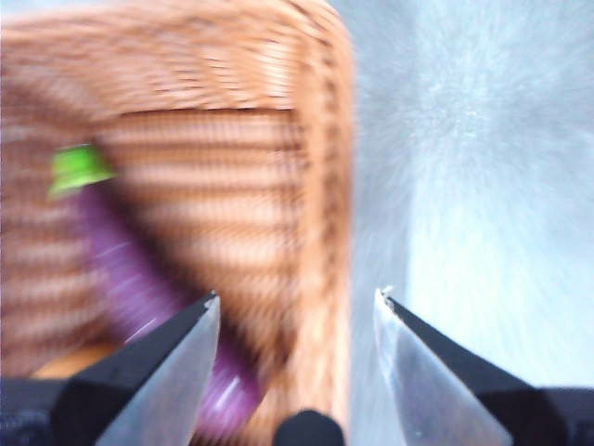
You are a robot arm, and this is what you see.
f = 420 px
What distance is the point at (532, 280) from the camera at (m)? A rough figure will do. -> 0.20m
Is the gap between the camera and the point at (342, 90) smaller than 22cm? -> Yep
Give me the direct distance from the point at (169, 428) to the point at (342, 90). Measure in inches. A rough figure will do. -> 5in
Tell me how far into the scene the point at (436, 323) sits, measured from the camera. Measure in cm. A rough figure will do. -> 21cm
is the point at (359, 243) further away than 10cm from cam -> Yep
